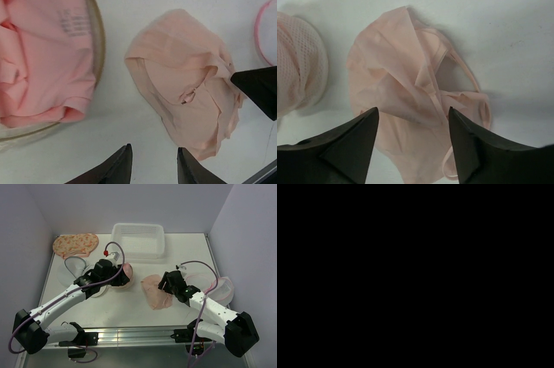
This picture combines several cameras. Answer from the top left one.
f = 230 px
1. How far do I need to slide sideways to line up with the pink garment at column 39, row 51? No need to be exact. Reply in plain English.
Roughly 10 cm left.
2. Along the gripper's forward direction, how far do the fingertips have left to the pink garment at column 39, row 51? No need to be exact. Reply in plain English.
Roughly 10 cm.
